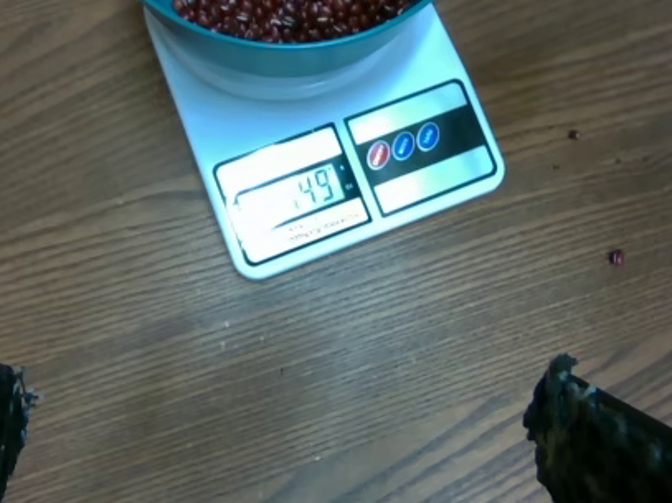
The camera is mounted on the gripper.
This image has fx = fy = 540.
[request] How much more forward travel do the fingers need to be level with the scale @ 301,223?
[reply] 17.3 centimetres.
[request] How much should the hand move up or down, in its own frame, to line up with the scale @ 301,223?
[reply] Down by 5.6 centimetres.
